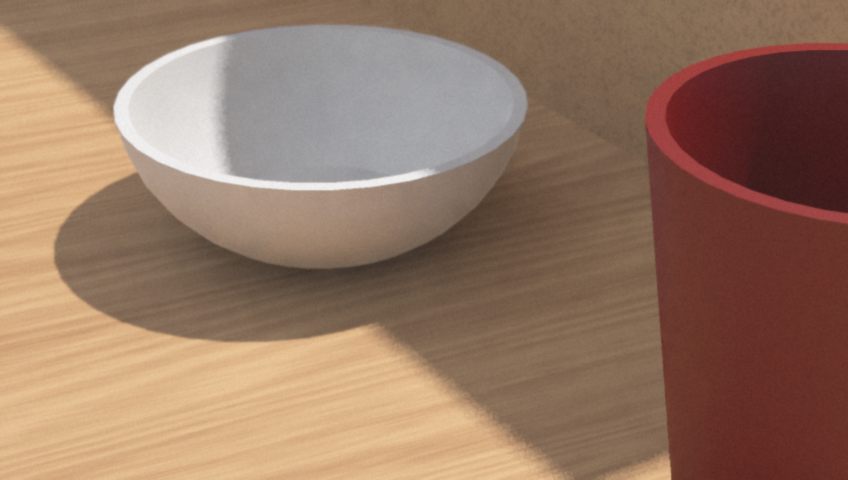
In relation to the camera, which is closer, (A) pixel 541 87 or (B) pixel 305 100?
(B) pixel 305 100

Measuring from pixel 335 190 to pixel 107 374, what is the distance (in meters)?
0.057

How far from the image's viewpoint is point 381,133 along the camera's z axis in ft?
1.414

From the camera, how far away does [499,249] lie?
0.401m

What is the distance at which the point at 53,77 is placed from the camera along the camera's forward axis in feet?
1.597

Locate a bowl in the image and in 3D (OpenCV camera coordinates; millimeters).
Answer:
[321,135], at (-24, -25, 433)

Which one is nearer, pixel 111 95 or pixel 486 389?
pixel 486 389

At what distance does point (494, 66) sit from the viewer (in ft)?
1.353

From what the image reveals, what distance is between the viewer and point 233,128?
427mm

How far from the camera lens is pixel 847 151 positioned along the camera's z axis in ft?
0.986

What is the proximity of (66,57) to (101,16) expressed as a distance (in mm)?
32

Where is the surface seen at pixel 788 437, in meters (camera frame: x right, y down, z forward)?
(0.053, 0.029, 0.264)

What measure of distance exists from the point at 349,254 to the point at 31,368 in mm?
68

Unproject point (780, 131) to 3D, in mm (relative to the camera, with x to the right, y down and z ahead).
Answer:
(59, -18, 299)

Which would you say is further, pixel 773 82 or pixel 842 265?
pixel 773 82

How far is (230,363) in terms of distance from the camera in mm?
358

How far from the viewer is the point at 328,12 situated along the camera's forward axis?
53.1 centimetres

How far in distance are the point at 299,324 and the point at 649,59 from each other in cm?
11.5
